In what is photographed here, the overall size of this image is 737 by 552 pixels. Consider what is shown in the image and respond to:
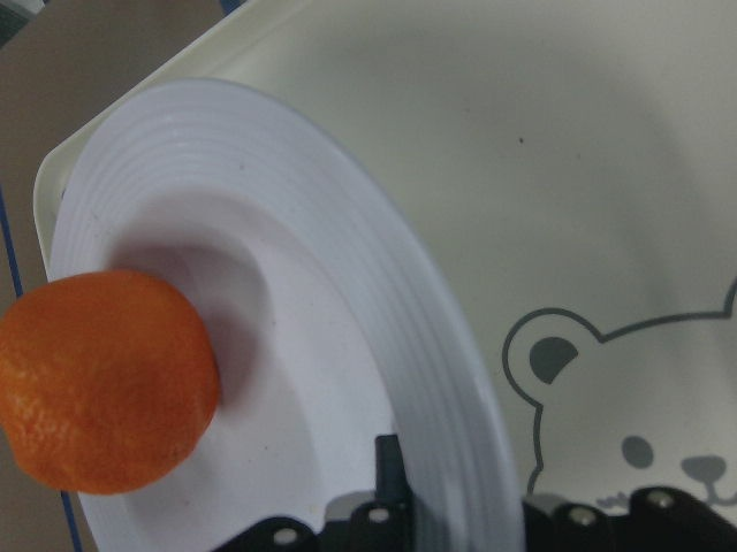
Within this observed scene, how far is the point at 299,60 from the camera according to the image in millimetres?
226

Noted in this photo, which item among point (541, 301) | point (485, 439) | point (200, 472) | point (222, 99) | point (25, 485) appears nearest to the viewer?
point (485, 439)

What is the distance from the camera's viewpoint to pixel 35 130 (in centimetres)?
33.9

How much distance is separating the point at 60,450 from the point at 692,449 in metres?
0.184

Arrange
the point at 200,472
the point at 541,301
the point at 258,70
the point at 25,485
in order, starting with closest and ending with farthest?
the point at 541,301 → the point at 200,472 → the point at 258,70 → the point at 25,485

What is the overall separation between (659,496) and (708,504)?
0.075m

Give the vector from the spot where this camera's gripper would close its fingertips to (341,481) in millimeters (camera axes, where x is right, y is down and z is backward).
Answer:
(-22, 14, -27)

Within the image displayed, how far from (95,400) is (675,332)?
17.0 cm

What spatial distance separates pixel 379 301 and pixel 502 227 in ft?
0.296

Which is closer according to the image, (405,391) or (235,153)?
(405,391)

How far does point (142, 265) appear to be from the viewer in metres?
0.187

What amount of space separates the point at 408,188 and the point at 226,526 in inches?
5.99

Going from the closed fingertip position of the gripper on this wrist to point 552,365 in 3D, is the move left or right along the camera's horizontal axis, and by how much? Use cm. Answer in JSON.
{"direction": "right", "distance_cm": 5.0}

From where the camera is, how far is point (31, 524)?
0.392 metres

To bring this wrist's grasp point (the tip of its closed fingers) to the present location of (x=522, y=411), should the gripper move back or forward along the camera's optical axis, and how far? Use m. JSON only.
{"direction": "forward", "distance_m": 0.028}

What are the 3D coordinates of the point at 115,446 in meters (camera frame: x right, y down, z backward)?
(-0.073, 0.049, -0.154)

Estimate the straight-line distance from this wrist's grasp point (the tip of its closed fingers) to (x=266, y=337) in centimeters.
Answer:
6.6

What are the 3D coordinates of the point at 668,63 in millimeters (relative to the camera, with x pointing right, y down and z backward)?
(88, -63, -157)

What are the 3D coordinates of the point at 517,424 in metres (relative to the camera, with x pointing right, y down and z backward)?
(0.052, 0.053, -0.190)

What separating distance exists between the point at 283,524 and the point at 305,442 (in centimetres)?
8.7

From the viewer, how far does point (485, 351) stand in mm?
193

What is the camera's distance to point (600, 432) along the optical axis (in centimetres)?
17.5

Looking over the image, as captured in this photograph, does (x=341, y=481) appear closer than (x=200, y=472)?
Yes

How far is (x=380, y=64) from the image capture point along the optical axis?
8.12 inches

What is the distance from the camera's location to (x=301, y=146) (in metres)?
0.122

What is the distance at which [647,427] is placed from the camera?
16.8 centimetres

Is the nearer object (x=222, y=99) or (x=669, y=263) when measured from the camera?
(x=222, y=99)
